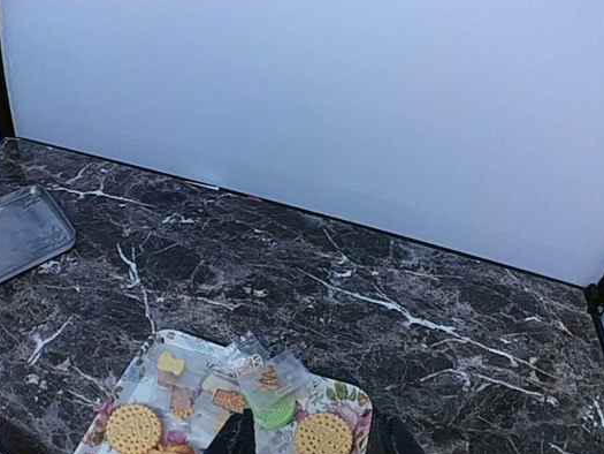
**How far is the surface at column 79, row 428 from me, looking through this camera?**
10.5 in

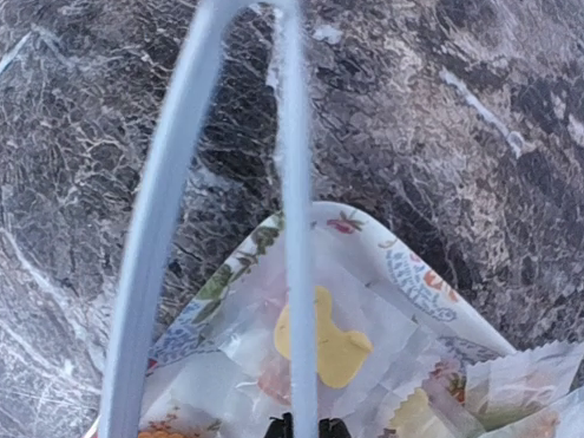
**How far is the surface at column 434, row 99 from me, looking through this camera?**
4.9 in

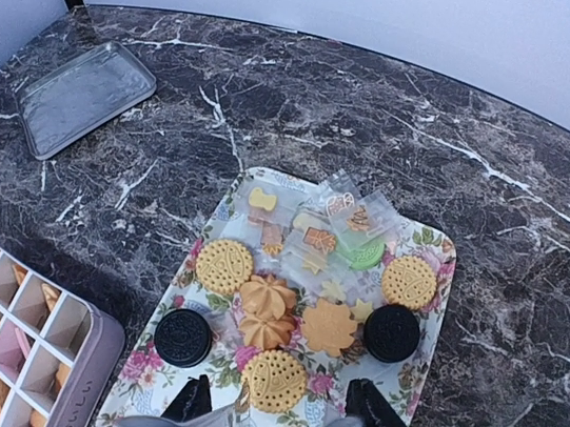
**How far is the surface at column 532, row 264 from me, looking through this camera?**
11.9 in

